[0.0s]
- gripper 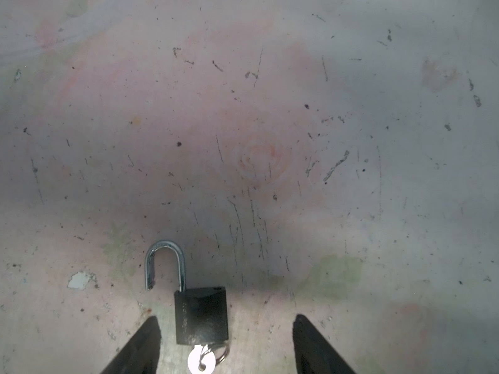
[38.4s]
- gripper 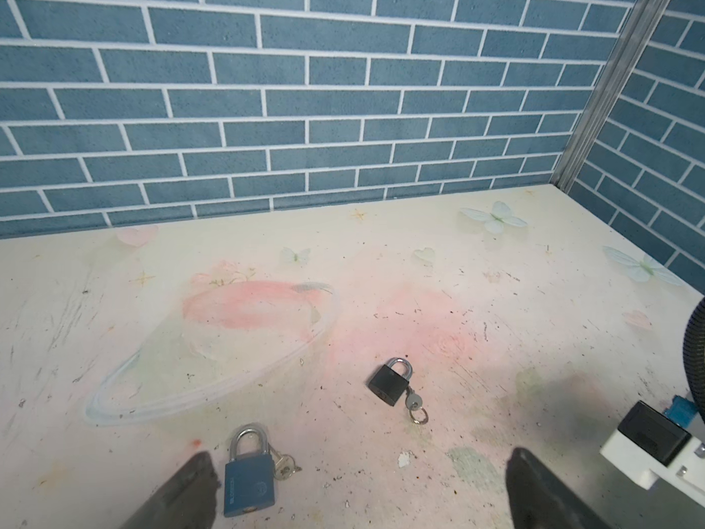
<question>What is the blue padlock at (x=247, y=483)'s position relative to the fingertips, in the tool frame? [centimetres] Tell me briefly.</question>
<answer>8.5 centimetres left, 17.6 centimetres down and 11.0 centimetres forward in the gripper frame.</answer>
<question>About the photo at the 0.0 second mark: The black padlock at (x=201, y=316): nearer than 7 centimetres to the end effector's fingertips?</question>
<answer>yes</answer>
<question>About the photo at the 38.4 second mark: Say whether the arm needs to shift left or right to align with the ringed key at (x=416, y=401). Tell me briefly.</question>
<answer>Going by the photo, right.</answer>
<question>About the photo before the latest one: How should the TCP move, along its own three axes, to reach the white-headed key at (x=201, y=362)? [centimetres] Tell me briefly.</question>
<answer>Go 1.3 centimetres left, 5.6 centimetres down and 1.6 centimetres forward.</answer>
